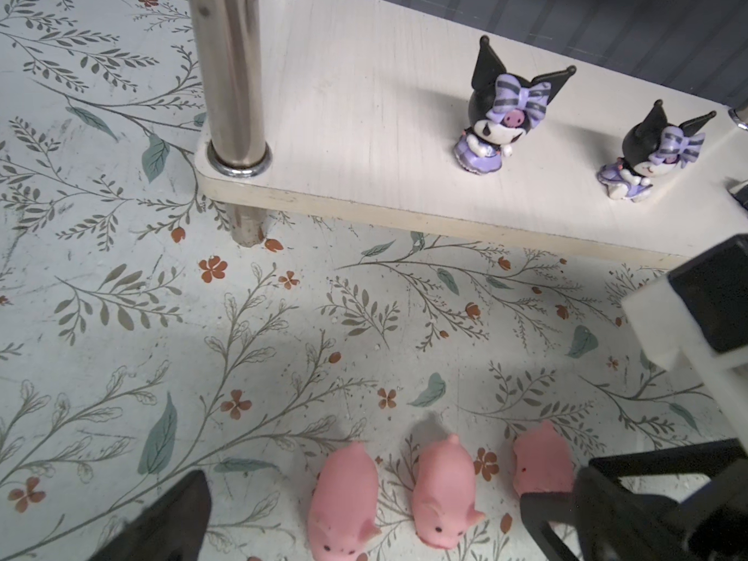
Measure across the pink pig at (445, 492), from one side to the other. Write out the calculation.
Real size ≈ 3.3 cm
Edges: (412, 500), (475, 486)
Size in pixels = √((475 − 412)² + (500 − 486)²) = 65 px
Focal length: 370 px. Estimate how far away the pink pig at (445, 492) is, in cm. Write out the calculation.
Distance = focal length × real size ÷ size in pixels = 370 × 3.3 ÷ 65 = 18.8 cm
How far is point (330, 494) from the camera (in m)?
0.168
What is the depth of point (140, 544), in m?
0.069
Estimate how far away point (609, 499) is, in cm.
8.0
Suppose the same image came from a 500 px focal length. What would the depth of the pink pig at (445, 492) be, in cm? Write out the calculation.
Distance = focal length × real size ÷ size in pixels = 500 × 3.3 ÷ 65 = 25.4 cm
